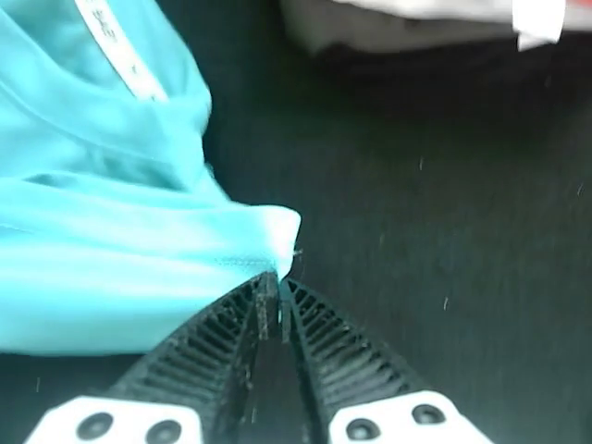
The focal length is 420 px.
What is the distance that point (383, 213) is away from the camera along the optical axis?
18.3cm

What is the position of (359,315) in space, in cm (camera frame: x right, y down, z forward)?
(2.3, 4.1, 18.2)

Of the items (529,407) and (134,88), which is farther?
(529,407)

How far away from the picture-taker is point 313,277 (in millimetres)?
180

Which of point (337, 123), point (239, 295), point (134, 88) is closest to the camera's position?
point (239, 295)

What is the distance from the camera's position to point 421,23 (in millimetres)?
153

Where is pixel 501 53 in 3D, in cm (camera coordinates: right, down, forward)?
(8.6, -7.5, 18.5)

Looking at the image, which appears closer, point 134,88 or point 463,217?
point 134,88

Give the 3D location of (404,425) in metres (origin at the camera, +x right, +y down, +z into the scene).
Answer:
(0.017, 0.036, 0.074)

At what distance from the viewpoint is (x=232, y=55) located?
0.174 meters

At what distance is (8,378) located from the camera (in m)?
0.168

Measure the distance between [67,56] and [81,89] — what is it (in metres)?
0.012

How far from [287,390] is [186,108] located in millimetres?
122

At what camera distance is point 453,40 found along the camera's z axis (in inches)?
6.56

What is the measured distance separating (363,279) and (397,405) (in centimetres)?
10.5

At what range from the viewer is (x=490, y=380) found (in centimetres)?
19.0

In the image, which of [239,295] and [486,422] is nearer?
[239,295]

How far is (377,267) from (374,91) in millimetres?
77

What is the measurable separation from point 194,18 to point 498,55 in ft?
0.431

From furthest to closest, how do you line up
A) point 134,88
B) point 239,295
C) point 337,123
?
point 337,123, point 134,88, point 239,295

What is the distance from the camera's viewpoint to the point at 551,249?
19.1 centimetres

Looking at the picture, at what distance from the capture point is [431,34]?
159 millimetres

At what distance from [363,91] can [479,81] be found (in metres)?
0.052
